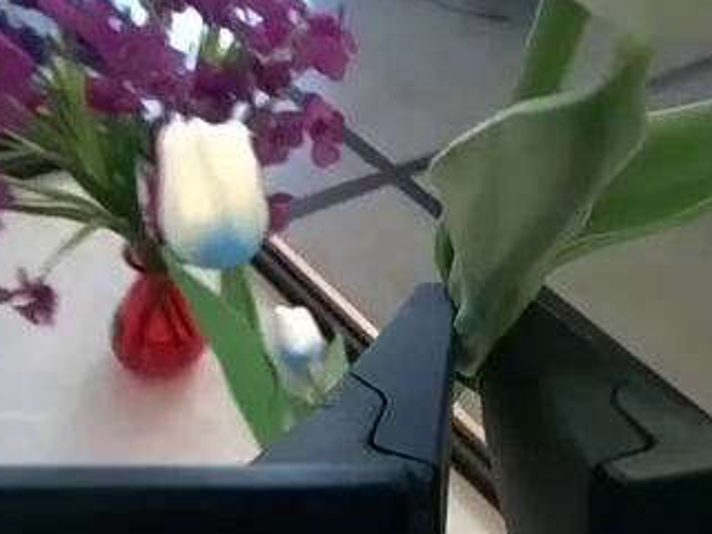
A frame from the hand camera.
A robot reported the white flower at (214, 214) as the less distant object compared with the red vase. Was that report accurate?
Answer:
yes
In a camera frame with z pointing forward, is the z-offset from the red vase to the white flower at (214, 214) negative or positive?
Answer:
negative
